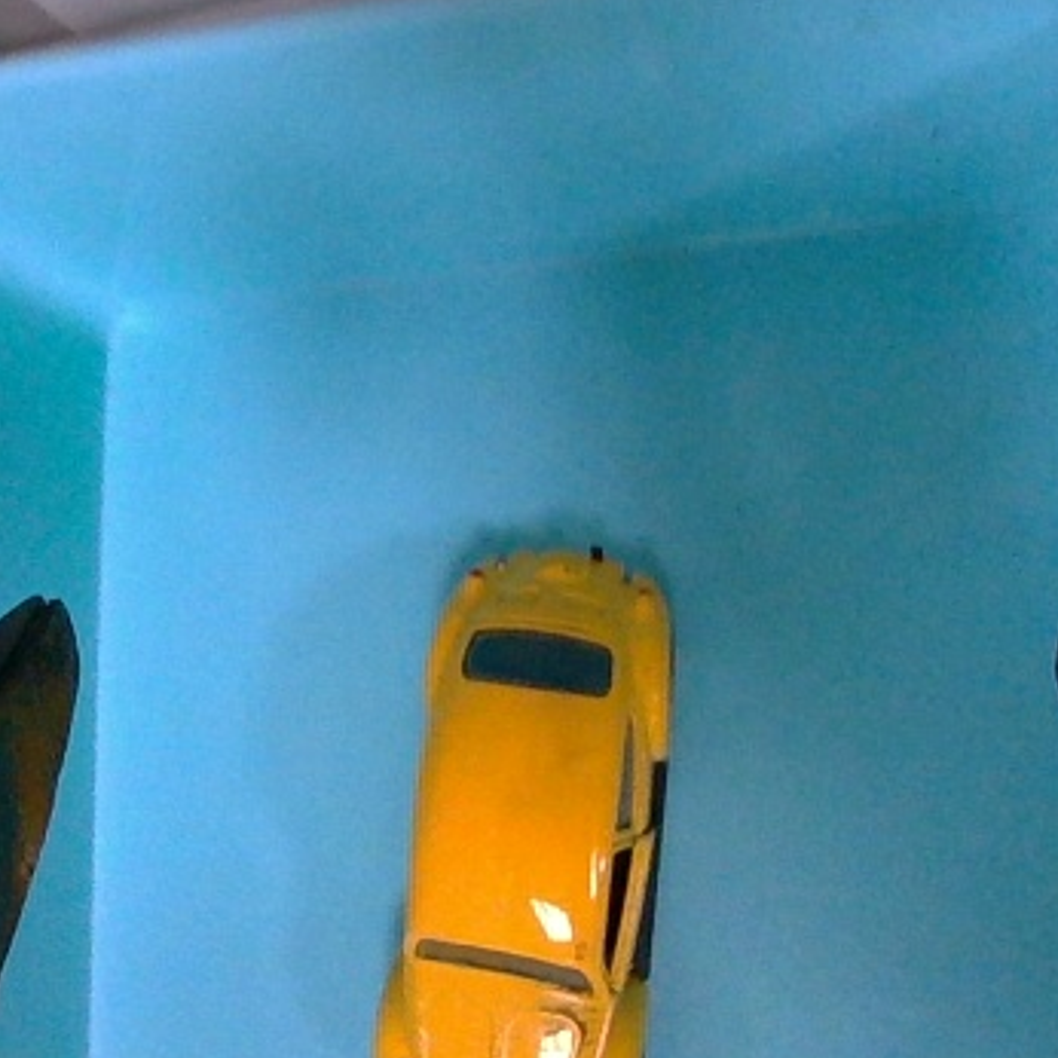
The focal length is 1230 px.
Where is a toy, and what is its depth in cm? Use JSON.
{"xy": [533, 854], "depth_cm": 20.1}
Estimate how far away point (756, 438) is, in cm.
25.1
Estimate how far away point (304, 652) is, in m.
0.264
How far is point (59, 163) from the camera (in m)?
0.213
